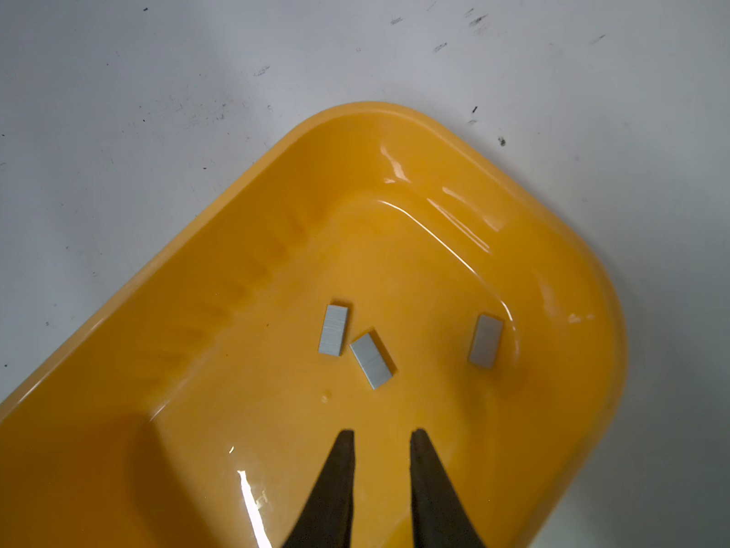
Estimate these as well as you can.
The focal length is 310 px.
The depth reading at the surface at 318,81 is 8.8 inches.
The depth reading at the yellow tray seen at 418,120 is 5.5 inches.
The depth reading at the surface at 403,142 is 6.0 inches.
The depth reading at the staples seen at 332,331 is 7.0 inches.
